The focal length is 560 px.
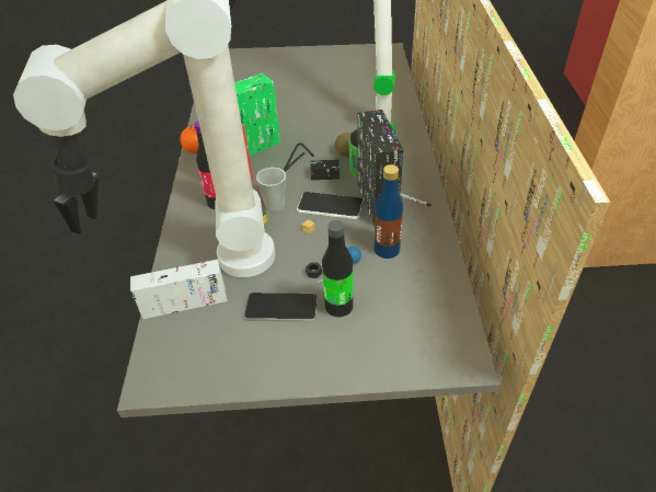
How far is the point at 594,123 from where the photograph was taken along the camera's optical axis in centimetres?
197.1

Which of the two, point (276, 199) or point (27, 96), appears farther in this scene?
point (276, 199)

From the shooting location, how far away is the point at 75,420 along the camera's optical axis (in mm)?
1988

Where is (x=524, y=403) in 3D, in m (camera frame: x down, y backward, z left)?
(0.307, -1.077, -0.382)

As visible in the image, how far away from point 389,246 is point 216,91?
0.51 m

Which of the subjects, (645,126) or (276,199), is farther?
(645,126)

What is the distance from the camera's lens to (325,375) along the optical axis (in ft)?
3.52

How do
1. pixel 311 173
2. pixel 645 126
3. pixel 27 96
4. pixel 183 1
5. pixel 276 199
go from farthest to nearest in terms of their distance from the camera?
pixel 645 126
pixel 311 173
pixel 276 199
pixel 27 96
pixel 183 1

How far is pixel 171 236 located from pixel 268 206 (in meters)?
0.24

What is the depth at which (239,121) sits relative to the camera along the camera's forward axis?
1041 millimetres

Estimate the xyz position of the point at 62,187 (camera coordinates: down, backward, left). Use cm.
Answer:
(-10.6, -106.1, 48.4)

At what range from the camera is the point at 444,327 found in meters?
1.14

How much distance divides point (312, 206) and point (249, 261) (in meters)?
0.25

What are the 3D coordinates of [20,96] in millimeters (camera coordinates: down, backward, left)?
(-231, -904, 476)

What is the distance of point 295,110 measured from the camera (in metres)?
1.75

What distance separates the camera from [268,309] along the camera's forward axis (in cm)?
118.1

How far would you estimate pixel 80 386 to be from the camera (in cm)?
208.3

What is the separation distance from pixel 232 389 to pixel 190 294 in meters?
0.23

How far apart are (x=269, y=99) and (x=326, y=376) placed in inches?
31.16

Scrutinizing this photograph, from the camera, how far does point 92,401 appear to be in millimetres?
2036

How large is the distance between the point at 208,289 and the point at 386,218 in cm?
39.9

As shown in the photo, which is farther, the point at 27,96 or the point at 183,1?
the point at 27,96

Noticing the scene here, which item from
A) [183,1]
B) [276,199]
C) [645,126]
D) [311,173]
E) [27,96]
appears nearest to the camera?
[183,1]
